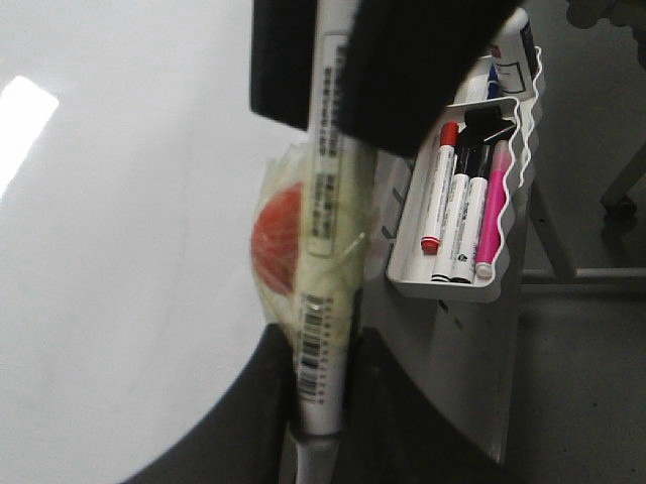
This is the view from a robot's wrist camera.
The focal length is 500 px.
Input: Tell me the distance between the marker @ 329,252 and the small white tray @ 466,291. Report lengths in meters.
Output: About 0.297 m, straight-line.
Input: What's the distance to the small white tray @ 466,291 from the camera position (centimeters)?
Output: That's 37.4 cm.
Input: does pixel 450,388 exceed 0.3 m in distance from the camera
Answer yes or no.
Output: Yes
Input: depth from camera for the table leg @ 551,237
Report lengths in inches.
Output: I'd estimate 33.7 in.
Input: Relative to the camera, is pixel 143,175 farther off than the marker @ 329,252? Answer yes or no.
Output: Yes
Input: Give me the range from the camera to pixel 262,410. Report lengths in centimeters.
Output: 7.8 cm or so.
